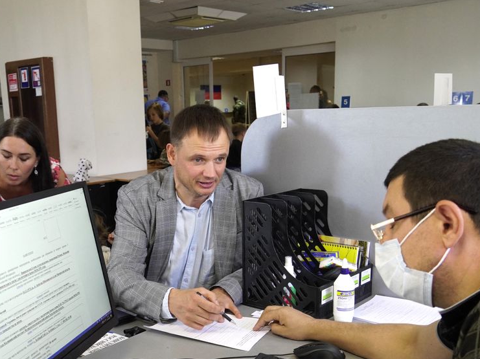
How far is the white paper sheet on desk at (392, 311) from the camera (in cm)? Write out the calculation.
Opposite edges: (354, 310), (439, 313)
Physical size ~ 26.0 cm
Size in pixels = sqrt((439 - 354)**2 + (313 - 310)**2) = 85 px
Focal length ~ 520 px
Depth = focal length * physical size / size in pixels = 520 * 26.0 / 85 = 159.1 cm
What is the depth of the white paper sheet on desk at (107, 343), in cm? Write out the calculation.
Opposite edges: (81, 356), (127, 337)
Physical size ~ 14.2 cm
Size in pixels = sqrt((127 - 81)**2 + (356 - 337)**2) = 50 px
Depth = focal length * physical size / size in pixels = 520 * 14.2 / 50 = 147.7 cm
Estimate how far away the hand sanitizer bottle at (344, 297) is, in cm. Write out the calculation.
Opposite edges: (344, 266), (343, 322)
Physical size ~ 15.9 cm
Size in pixels = sqrt((344 - 343)**2 + (322 - 266)**2) = 56 px
Depth = focal length * physical size / size in pixels = 520 * 15.9 / 56 = 147.6 cm
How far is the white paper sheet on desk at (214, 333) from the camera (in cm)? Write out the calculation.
Opposite edges: (148, 328), (267, 328)
Physical size ~ 33.8 cm
Size in pixels = 267 - 148 = 119 px
Depth = focal length * physical size / size in pixels = 520 * 33.8 / 119 = 147.7 cm
